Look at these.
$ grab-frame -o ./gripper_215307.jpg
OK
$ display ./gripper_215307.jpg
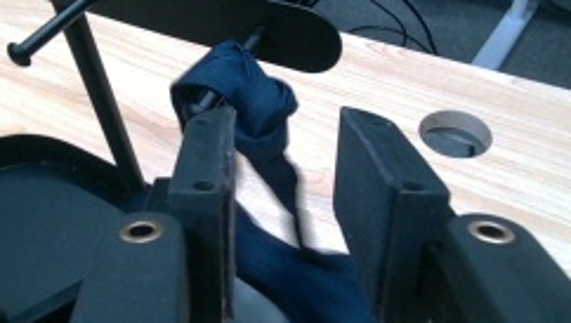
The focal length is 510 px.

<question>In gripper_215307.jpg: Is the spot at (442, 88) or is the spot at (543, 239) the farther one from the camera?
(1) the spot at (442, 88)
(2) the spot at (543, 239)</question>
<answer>(1) the spot at (442, 88)</answer>
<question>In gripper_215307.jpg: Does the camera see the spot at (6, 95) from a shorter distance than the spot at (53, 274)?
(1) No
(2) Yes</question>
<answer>(1) No</answer>
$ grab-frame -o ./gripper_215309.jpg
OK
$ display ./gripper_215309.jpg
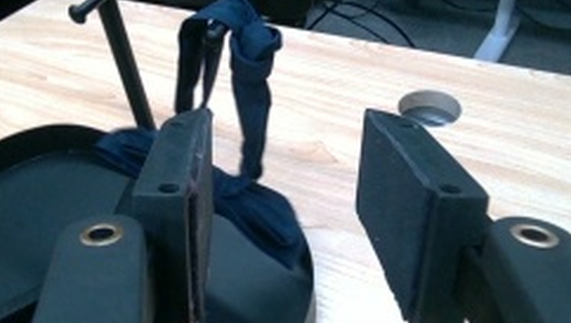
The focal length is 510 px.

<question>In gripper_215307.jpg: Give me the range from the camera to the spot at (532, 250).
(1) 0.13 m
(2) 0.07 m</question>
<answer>(2) 0.07 m</answer>
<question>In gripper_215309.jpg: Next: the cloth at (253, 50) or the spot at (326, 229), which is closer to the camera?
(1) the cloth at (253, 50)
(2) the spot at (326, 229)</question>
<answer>(1) the cloth at (253, 50)</answer>
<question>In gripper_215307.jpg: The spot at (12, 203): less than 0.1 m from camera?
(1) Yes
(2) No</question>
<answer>(2) No</answer>
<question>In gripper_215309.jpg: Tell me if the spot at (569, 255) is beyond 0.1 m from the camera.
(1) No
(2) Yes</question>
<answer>(1) No</answer>
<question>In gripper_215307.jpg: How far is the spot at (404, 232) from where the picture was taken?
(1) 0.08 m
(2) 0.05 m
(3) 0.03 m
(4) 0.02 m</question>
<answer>(1) 0.08 m</answer>
